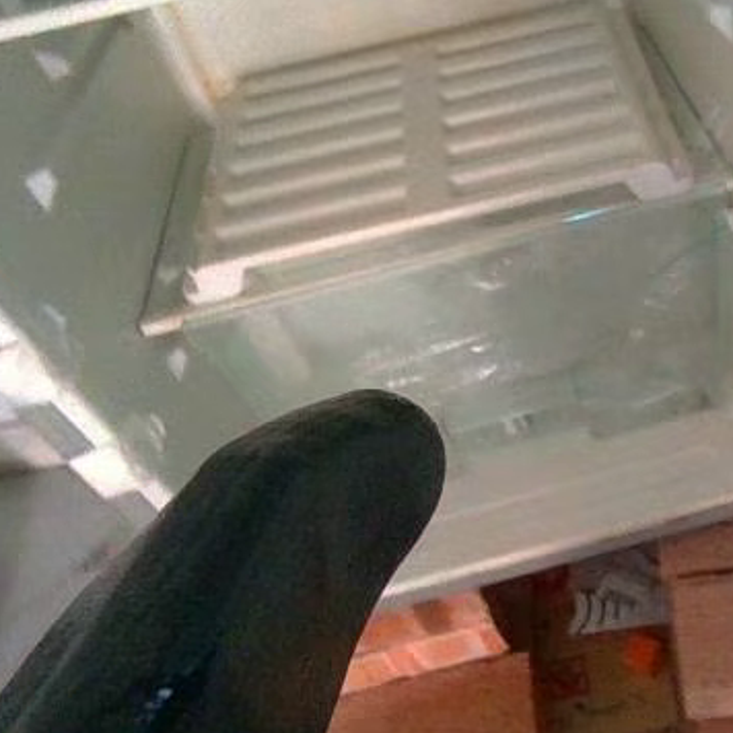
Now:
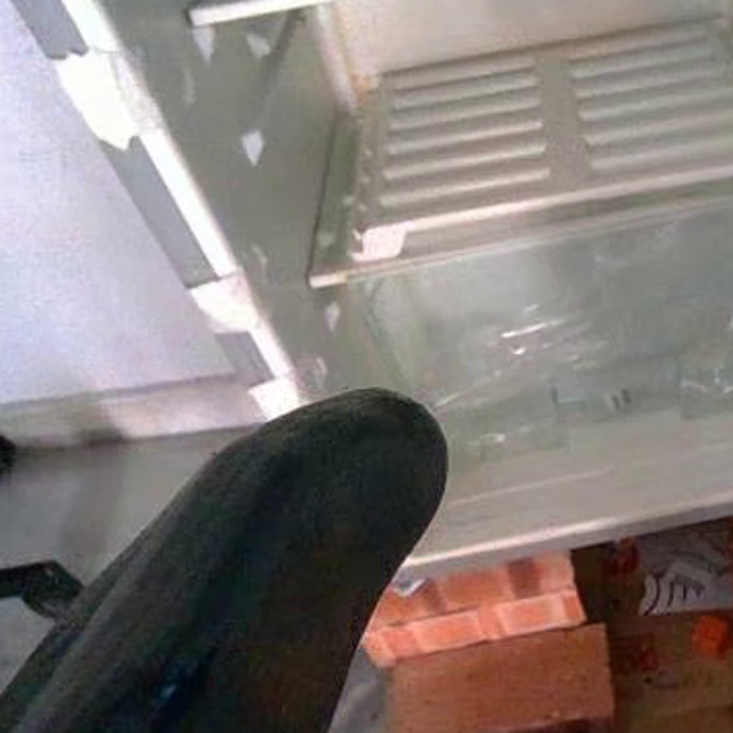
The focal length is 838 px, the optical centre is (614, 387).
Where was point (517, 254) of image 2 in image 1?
[380, 283]
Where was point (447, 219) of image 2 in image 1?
[291, 251]
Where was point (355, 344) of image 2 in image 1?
[209, 392]
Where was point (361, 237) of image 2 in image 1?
[195, 277]
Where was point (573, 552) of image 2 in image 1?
[482, 589]
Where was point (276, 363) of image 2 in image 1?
[94, 432]
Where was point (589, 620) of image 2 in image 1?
[512, 649]
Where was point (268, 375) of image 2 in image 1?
[87, 445]
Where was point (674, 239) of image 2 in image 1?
[553, 256]
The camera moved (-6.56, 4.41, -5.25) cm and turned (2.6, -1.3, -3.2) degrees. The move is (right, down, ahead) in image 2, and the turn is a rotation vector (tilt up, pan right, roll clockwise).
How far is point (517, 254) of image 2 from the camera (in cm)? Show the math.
Match in image 1: (380, 283)
Lens distortion: small
With the camera's turn undone = (380, 283) rotated by (-2.6, 1.3, 3.2) degrees = (406, 310)
Disparity in x = 406 − 517 = -111 px
Pixels from centre = 406 − 614 = -208 px
Depth = (focal length × move right − pixels from centre × move ahead) / disparity = (838 × (-6.56) − (-208) × (-5.25)) / (-111) = (-5497.28 − 1092) / (-111) = -6589.28 / (-111) = 59.4 cm
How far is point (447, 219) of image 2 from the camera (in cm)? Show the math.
Match in image 1: (291, 251)
Lens distortion: small
With the camera's turn undone = (291, 251) rotated by (-2.6, 1.3, 3.2) degrees = (322, 274)
Disparity in x = 322 − 447 = -125 px
Pixels from centre = 322 − 614 = -292 px
Depth = (focal length × move right − pixels from centre × move ahead) / disparity = (838 × (-6.56) − (-292) × (-5.25)) / (-125) = (-5497.28 − 1533) / (-125) = -7030.28 / (-125) = 56.2 cm
